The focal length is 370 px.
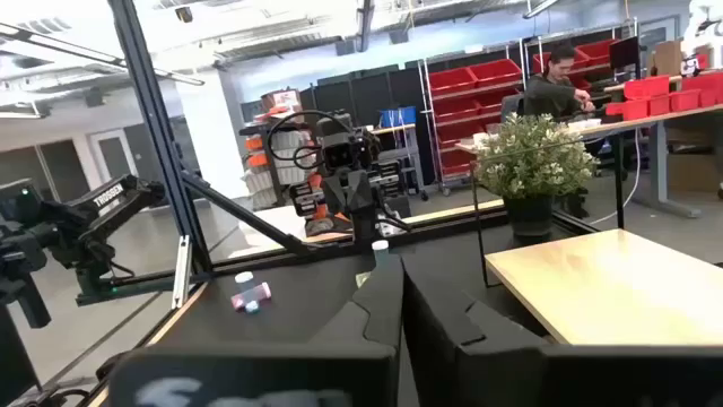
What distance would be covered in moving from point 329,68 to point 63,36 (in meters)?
2.853

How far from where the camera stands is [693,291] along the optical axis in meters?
0.341

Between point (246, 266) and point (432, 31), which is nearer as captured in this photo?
point (246, 266)

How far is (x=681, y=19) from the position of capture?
4.095 metres

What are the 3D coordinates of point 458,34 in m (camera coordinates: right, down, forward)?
(1.184, -2.125, 4.525)

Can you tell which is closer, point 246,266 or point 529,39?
point 246,266

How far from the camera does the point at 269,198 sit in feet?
9.135

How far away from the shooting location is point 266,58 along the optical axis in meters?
4.776

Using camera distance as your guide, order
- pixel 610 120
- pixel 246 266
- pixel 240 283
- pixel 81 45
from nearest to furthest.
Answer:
pixel 240 283, pixel 246 266, pixel 610 120, pixel 81 45

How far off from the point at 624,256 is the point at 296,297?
465 millimetres

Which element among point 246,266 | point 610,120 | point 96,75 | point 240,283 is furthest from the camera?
point 96,75

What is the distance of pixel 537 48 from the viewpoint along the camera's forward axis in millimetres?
4296

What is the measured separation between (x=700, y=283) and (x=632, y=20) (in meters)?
5.206

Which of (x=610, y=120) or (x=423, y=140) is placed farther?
(x=423, y=140)

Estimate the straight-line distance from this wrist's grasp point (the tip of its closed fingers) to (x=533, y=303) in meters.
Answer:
0.324

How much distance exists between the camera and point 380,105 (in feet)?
13.630

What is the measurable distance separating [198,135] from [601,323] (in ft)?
17.423

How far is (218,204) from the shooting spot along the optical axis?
2.414 ft

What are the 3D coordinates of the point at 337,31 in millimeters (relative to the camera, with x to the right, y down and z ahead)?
(-325, -2186, 4569)

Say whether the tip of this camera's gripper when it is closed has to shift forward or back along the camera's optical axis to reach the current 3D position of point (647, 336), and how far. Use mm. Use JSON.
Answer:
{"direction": "forward", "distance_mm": 185}

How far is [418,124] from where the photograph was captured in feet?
13.767

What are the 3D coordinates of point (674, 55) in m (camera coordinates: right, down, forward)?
(2.336, -1.116, 2.706)

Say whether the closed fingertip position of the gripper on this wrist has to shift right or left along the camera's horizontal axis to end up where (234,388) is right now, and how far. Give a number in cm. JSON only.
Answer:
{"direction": "left", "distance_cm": 2.3}

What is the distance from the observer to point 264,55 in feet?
15.599

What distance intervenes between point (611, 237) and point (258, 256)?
65.7 centimetres

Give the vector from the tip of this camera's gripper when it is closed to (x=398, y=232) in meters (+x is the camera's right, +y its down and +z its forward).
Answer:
(0.064, 0.039, 0.669)

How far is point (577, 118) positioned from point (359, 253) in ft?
8.699
